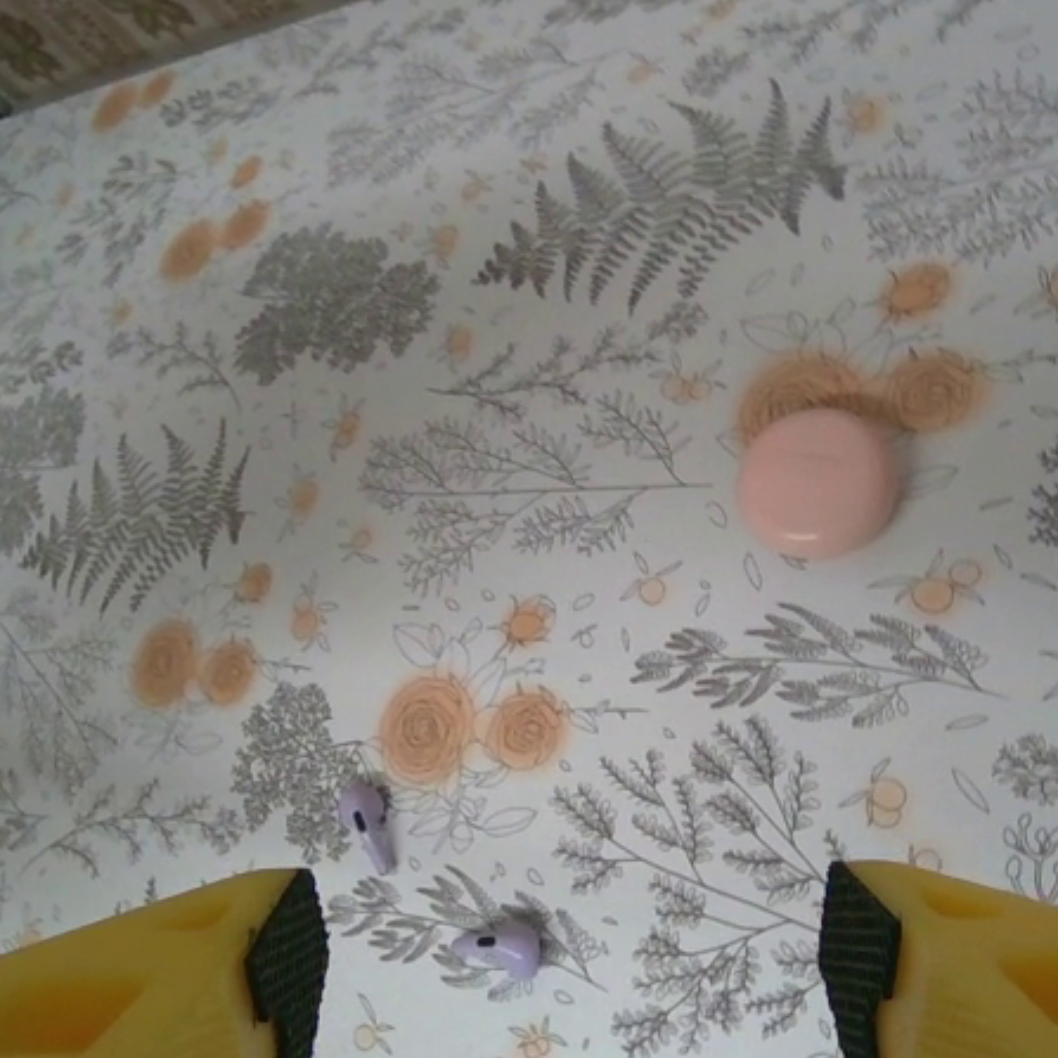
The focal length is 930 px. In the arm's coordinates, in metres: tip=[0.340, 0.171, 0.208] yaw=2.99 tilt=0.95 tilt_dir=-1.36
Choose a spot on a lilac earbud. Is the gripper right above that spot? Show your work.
Lilac earbud: at (363, 810)
Spot straight below the gripper: (882, 944)
Gap right in the image ≈ -0.166 m
Gap up in the image ≈ 0.047 m
Image right, in the arm's axes = (cos(yaw), sin(yaw)) = (cos(2.99), sin(2.99)) = (-0.989, 0.151)
Image up, in the arm's axes = (-sin(yaw), cos(yaw)) = (-0.151, -0.989)
Move = gap right * image right + gap up * image up = -0.166 * (-0.989, 0.151) + 0.047 * (-0.151, -0.989) = (0.157, -0.072) m
Target = tip + move = (0.340, 0.171) + (0.157, -0.072) = (0.497, 0.099) m
Length of the move = sqrt(0.157^2 + (-0.072)^2) = 0.173 m
Lined up (within 0.02 m)? 0.173 >= 0.02, so no
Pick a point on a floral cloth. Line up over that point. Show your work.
Floral cloth: at (379, 330)
Spot straight below the gripper: (882, 944)
Gap right in the image ≈ -0.179 m
Gap up in the image ≈ 0.262 m
Image right, in the arm's axes = (cos(yaw), sin(yaw)) = (cos(2.99), sin(2.99)) = (-0.989, 0.151)
Image up, in the arm's axes = (-sin(yaw), cos(yaw)) = (-0.151, -0.989)
Move = gap right * image right + gap up * image up = -0.179 * (-0.989, 0.151) + 0.262 * (-0.151, -0.989) = (0.137, -0.286) m
Target = tip + move = (0.340, 0.171) + (0.137, -0.286) = (0.477, -0.115) m
Length of the move = sqrt(0.137^2 + (-0.286)^2) = 0.317 m
Lined up before moving (within 0.02 m)? 0.317 >= 0.02, so no
